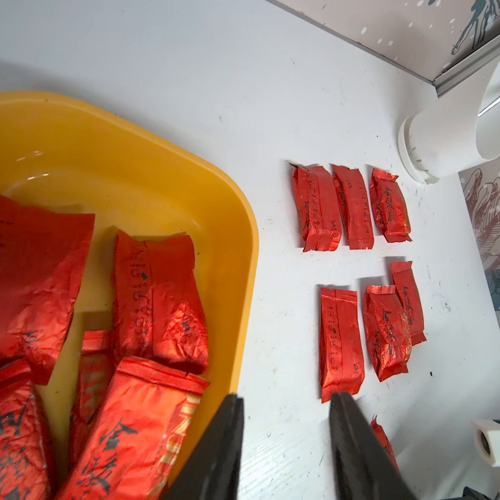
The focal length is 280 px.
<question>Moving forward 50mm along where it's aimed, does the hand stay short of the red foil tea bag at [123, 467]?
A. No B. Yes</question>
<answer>A</answer>
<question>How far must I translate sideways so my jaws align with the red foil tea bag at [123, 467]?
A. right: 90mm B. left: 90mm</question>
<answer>B</answer>
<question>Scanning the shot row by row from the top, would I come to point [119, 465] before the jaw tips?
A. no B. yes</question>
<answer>A</answer>
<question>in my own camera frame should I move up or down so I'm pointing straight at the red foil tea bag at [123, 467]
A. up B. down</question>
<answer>B</answer>
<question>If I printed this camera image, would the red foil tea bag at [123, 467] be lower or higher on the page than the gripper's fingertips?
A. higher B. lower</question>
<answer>B</answer>
